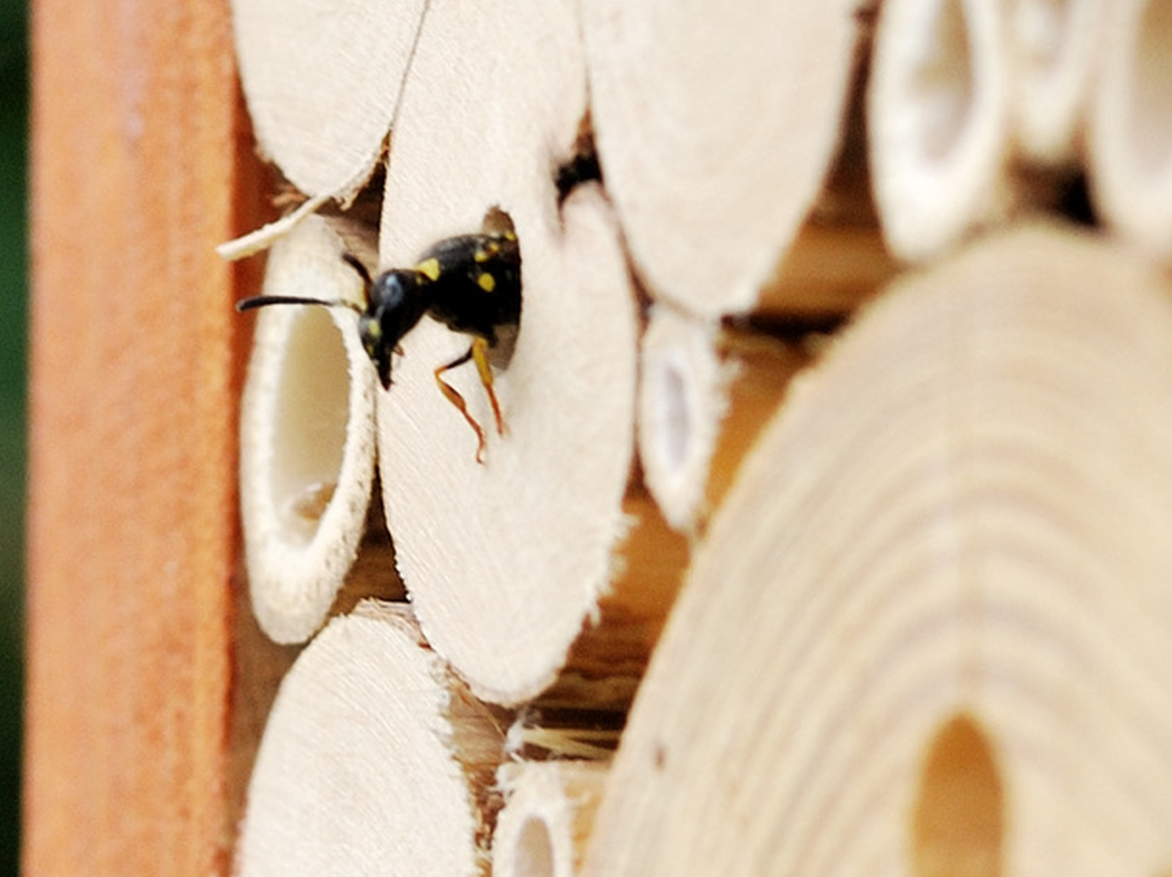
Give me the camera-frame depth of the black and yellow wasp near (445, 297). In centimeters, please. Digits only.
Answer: 18.7
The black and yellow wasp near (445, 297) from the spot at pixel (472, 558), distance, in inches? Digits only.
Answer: 0.5
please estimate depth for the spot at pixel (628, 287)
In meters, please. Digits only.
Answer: 0.179
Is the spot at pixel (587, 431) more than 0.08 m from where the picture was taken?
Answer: Yes
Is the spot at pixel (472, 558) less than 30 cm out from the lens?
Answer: Yes
